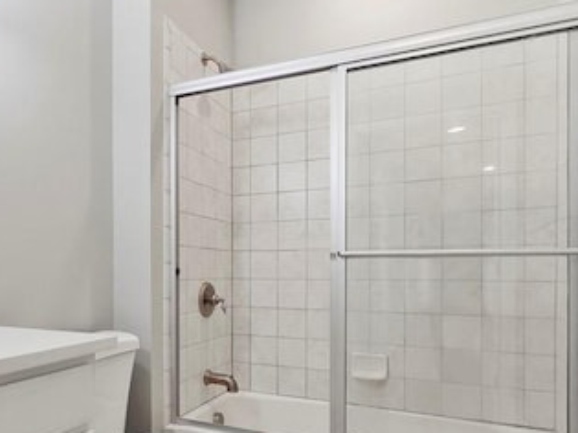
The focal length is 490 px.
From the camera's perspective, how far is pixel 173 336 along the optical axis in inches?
77.5

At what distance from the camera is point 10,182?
1.42 m

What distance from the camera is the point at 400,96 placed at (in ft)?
7.25

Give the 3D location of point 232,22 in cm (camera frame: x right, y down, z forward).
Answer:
(-35, -105, 286)

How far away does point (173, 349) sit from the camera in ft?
6.41

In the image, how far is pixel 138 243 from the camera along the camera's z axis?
6.17ft

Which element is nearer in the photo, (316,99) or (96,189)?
(96,189)

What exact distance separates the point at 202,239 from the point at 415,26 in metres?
1.41

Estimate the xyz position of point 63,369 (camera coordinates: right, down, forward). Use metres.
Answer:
(-0.45, 0.31, 0.88)

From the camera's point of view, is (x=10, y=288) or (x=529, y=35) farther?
(x=529, y=35)

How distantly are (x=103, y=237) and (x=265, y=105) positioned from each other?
116cm

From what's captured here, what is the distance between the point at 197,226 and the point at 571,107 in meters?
1.38

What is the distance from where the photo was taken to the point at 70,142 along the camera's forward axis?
1.71 metres

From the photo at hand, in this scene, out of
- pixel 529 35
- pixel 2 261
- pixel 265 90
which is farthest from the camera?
pixel 265 90

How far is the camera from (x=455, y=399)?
84.0 inches

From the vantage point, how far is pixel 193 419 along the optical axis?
194cm

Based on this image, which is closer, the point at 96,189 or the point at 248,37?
the point at 96,189

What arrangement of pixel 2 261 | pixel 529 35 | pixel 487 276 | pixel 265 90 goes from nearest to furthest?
pixel 2 261, pixel 529 35, pixel 487 276, pixel 265 90

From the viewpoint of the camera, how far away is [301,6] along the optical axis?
2.76 m

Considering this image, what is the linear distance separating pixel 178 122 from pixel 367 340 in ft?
4.03

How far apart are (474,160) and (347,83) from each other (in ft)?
2.10

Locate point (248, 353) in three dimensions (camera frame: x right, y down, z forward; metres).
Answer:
(-0.23, 0.72, 2.50)

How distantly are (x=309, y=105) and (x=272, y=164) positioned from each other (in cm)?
33
